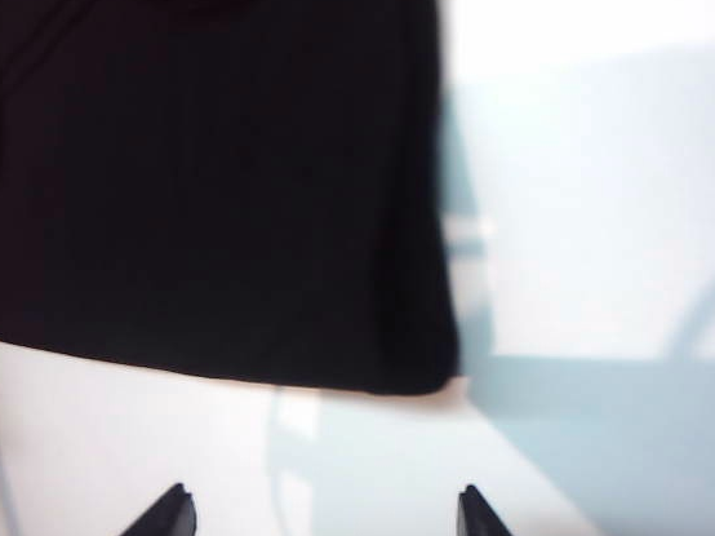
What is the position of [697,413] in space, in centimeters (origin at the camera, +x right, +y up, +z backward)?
(5.9, -2.5, -9.9)

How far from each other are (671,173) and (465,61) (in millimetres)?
50

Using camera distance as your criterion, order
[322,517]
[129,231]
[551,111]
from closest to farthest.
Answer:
1. [551,111]
2. [322,517]
3. [129,231]

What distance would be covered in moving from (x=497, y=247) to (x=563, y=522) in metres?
0.059

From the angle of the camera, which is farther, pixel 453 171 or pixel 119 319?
pixel 119 319

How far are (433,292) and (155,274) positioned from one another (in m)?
0.139

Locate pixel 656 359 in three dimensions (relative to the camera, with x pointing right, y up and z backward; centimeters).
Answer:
(5.4, -1.6, -10.4)

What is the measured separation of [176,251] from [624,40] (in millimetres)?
172

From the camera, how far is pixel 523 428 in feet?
0.413

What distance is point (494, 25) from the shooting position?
0.391 feet

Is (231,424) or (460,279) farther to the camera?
(231,424)

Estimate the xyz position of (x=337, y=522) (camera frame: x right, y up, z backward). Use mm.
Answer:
(-6, -76, -174)

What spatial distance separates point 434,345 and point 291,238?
2.26 inches

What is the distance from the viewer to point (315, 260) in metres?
0.167

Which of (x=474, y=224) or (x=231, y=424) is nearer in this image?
(x=474, y=224)

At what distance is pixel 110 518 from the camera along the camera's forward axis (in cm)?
31.8

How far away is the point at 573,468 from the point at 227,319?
126 mm

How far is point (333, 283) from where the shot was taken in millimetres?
162

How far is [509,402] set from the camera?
0.420 feet

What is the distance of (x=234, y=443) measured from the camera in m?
0.215

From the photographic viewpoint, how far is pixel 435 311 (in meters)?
0.140

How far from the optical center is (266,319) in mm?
188

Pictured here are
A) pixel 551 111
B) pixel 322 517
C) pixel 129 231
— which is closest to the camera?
pixel 551 111
